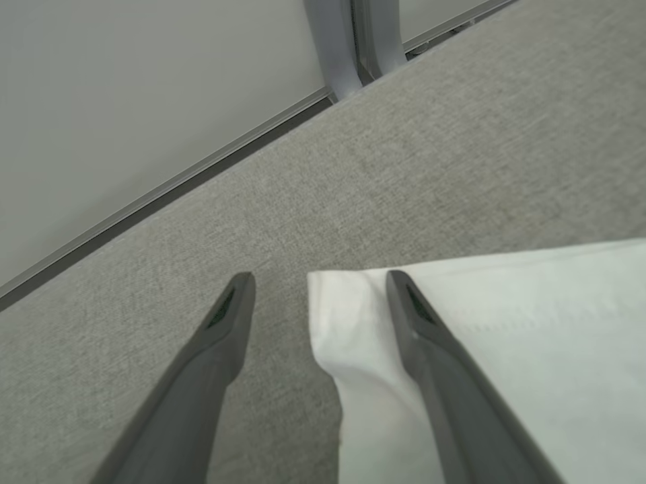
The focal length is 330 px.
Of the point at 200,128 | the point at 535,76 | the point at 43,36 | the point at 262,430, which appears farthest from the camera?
the point at 200,128

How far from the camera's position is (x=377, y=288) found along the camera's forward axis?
0.325 ft

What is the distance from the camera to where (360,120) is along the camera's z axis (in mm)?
133

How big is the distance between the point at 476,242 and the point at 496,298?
1.8 cm

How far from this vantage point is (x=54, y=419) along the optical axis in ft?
0.35

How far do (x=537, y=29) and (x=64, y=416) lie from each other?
226 millimetres

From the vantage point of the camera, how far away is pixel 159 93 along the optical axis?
0.38m

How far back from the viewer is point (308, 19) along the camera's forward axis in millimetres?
388

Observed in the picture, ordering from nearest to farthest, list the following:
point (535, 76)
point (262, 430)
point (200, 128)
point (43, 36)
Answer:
point (262, 430) < point (535, 76) < point (43, 36) < point (200, 128)

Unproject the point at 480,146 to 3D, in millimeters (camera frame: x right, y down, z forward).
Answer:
(53, -32, 110)

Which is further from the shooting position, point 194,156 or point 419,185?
point 194,156

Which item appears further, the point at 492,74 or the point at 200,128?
the point at 200,128

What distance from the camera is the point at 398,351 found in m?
0.09

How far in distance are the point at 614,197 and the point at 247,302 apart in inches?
4.40

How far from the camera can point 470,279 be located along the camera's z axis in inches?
3.64

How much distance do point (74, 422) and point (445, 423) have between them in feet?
0.38

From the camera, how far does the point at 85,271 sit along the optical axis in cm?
14.0

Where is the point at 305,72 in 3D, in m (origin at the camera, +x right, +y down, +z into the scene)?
(-0.023, -0.228, 0.451)

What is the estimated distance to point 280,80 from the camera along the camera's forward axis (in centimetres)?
44.2

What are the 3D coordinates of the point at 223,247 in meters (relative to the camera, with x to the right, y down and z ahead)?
(-0.036, 0.002, 0.121)

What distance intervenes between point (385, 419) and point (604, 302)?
0.213 feet

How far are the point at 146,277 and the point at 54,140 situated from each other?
0.34m
